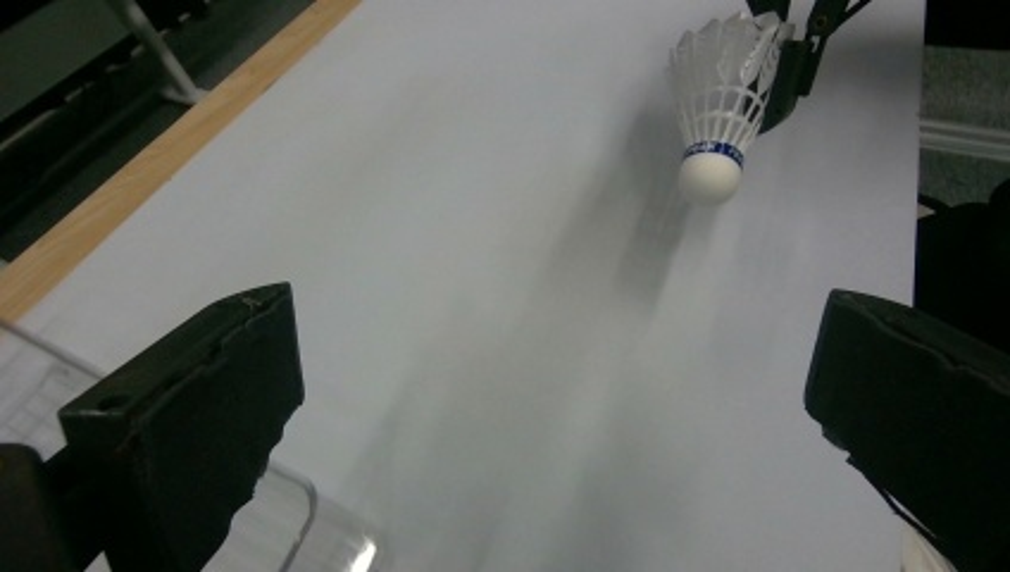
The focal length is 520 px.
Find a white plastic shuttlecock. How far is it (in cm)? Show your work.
Pixel: (725, 58)
Edges: (675, 88), (761, 116)
Apparent span = √((761 − 675)² + (116 − 88)²) = 90 px
Actual span ≈ 4.1 cm
Distance = focal length × actual span ÷ apparent span = 520 × 4.1 ÷ 90 = 23.7 cm
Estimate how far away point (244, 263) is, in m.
0.34
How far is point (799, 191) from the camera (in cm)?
31.1
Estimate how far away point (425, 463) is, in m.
0.25
